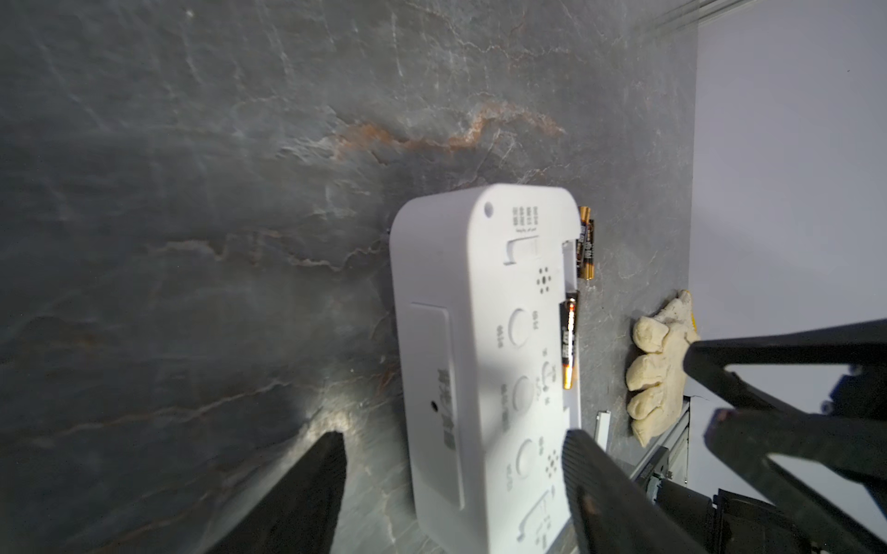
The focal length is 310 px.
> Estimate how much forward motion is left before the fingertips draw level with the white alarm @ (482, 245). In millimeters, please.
22 mm
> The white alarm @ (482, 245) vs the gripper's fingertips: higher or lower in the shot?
higher
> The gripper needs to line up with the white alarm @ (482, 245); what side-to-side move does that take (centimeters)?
1.0 cm right
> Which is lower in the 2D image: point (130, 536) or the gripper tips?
point (130, 536)
